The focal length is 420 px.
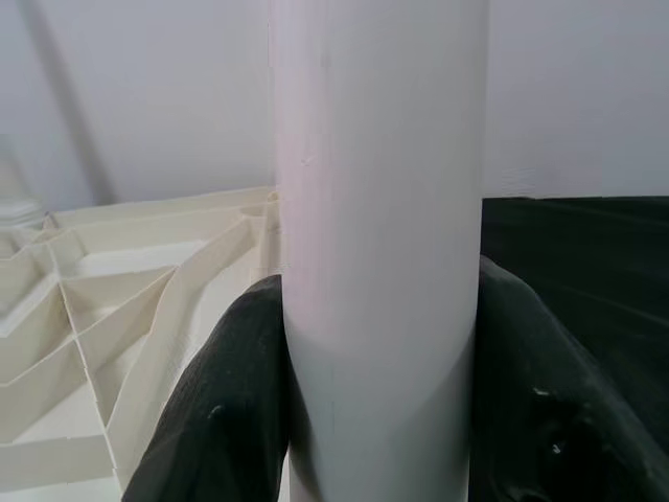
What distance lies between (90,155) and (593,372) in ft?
1.97

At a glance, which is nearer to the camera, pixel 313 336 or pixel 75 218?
pixel 313 336

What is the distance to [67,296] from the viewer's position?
340 millimetres

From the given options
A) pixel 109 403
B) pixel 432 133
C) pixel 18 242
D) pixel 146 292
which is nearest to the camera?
pixel 432 133

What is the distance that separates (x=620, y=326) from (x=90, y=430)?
1.100 ft

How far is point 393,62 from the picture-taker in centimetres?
5.6

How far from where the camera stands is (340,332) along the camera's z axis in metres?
0.06

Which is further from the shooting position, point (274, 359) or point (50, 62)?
point (50, 62)

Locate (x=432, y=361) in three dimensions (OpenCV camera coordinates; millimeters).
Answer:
(15, 17, 63)

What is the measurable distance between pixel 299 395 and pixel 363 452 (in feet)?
0.04

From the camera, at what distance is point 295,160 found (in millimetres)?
63

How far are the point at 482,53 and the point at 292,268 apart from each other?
4.3 centimetres

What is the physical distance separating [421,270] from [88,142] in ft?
1.89

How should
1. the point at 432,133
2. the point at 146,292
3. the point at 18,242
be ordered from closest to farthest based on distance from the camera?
the point at 432,133, the point at 146,292, the point at 18,242

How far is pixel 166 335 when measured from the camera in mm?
299

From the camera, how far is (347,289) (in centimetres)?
6.1

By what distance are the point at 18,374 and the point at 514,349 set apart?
12.83 inches

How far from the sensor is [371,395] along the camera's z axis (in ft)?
0.21

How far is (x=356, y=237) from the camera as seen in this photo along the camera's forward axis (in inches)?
2.34

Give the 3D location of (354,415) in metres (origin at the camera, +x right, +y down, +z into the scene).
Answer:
(0.003, 0.026, 0.064)

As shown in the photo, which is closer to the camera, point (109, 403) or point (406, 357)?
point (406, 357)

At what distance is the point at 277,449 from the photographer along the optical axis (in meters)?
0.06

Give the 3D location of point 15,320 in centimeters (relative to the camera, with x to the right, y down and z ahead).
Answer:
(-25.5, 6.0, 33.7)
